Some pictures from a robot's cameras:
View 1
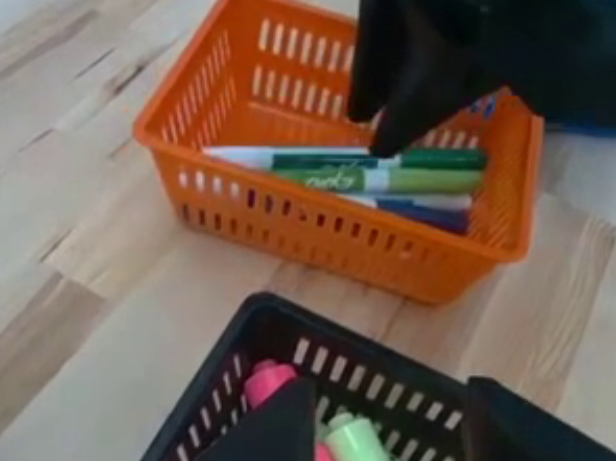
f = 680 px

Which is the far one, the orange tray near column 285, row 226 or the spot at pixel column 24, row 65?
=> spot at pixel column 24, row 65
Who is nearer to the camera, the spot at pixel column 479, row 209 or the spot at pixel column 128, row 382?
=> spot at pixel column 128, row 382
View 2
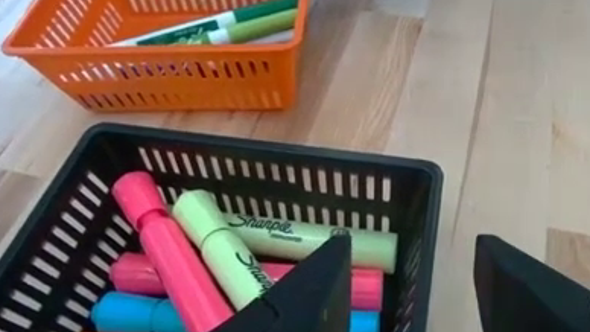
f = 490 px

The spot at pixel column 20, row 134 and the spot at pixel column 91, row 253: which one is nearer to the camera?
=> spot at pixel column 91, row 253
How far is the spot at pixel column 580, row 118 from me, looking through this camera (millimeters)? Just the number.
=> 255
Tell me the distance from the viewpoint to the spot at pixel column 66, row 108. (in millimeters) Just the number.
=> 322
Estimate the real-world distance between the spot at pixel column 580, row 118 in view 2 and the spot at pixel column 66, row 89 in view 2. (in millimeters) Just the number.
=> 286
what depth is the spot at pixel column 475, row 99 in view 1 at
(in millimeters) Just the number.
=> 261
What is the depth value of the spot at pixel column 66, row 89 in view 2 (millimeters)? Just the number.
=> 294
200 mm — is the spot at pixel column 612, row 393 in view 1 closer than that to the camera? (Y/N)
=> N.
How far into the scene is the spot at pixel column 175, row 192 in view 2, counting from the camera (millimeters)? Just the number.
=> 242
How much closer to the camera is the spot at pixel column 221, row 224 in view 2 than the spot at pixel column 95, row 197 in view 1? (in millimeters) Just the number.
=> 94
